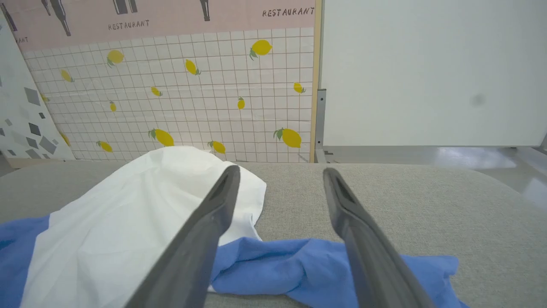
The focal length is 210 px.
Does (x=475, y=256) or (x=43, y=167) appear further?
(x=43, y=167)

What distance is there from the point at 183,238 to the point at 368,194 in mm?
298

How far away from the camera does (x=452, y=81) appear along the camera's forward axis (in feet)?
2.841

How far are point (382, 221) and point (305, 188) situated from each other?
0.379 ft

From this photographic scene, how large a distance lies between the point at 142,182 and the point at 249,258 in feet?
0.733

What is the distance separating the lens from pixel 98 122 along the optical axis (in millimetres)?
979

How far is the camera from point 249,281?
0.185 m

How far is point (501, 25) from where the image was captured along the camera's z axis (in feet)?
2.443

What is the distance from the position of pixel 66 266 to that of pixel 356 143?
1074 mm

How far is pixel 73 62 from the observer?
848 millimetres

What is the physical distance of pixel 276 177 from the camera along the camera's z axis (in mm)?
363

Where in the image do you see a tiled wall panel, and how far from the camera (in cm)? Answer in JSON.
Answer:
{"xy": [171, 107], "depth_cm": 89.9}

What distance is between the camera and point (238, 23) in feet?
2.375

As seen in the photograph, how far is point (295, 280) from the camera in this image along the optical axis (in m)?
0.177

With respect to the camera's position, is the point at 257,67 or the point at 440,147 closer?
the point at 257,67

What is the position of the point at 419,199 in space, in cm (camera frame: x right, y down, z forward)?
(21.3, 6.7, 30.0)

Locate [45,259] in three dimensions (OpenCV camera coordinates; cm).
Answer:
(-24.9, 11.5, 21.4)

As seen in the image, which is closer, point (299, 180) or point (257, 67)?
point (299, 180)
